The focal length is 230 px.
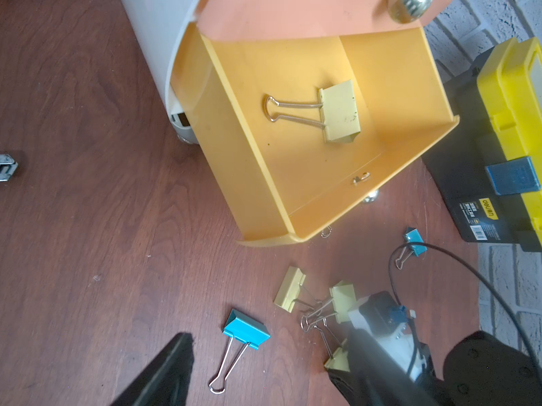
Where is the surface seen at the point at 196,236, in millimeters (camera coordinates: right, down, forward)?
(-85, 36, 260)

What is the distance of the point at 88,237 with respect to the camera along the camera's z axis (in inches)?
8.42

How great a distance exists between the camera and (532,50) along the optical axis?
36.3 centimetres

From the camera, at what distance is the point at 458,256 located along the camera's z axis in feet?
1.770

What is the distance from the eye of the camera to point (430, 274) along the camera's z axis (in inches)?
18.79

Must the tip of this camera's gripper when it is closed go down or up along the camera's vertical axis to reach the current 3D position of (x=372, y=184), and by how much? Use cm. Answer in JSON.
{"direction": "up", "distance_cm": 6.4}

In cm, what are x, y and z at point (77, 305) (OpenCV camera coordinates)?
(-17.4, 8.6, 20.4)

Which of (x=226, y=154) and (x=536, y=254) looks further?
(x=536, y=254)

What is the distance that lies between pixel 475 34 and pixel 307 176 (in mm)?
590

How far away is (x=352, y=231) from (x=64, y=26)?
1.386 ft

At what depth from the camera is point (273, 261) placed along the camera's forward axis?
0.991 ft

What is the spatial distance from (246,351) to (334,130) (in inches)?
10.01

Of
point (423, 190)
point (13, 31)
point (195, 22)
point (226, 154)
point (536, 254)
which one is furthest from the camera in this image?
point (536, 254)

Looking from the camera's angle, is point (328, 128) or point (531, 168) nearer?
point (328, 128)

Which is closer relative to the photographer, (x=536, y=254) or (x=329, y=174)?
(x=329, y=174)

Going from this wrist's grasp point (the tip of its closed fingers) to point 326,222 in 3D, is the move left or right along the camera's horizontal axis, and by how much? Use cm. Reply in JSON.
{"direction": "right", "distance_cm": 2.8}

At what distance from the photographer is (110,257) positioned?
220 millimetres

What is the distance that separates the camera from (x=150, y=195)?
243 millimetres

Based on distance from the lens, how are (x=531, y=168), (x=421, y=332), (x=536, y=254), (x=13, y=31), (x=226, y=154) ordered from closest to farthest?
1. (x=226, y=154)
2. (x=13, y=31)
3. (x=531, y=168)
4. (x=421, y=332)
5. (x=536, y=254)

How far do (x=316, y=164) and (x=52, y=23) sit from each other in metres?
0.280

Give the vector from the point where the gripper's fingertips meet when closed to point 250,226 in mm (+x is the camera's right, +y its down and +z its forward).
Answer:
(-14, -38, 54)

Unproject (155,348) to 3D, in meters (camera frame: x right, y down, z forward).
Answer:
(-0.116, 0.138, 0.228)

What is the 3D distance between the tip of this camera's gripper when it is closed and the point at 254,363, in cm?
22.4

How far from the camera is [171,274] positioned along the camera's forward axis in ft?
0.799

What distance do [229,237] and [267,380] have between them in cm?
17.4

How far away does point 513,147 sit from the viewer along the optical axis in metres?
0.377

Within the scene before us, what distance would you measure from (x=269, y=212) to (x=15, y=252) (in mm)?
224
